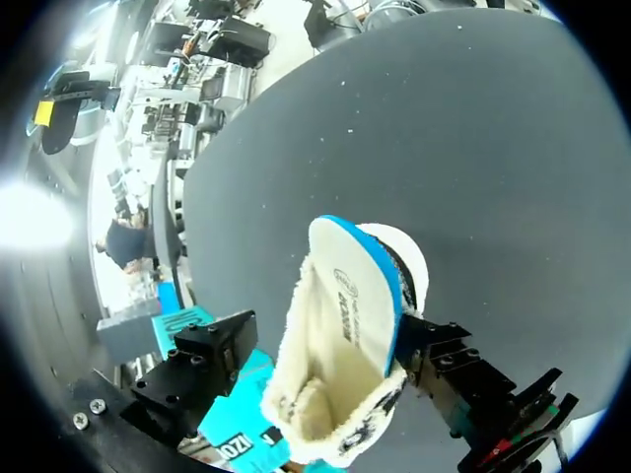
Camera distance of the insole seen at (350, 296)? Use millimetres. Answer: The insole seen at (350, 296) sits about 97 mm away.
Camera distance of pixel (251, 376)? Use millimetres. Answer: Pixel (251, 376) sits about 247 mm away.
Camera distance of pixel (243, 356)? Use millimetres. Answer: Pixel (243, 356) sits about 82 mm away.
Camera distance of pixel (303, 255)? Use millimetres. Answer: Pixel (303, 255) sits about 192 mm away.
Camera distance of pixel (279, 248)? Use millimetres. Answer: Pixel (279, 248) sits about 212 mm away.
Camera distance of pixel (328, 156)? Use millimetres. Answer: Pixel (328, 156) sits about 162 mm away.
